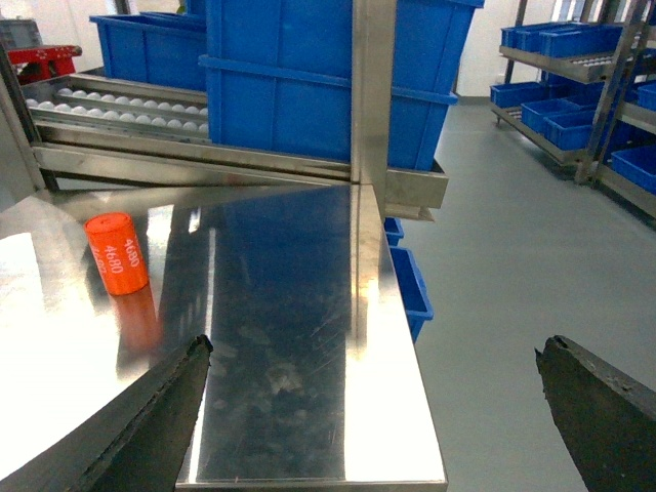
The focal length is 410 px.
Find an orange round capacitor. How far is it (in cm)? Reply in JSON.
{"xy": [110, 231], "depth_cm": 42.4}
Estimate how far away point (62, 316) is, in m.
0.432
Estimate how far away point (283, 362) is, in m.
0.372
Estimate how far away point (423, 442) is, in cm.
30.1
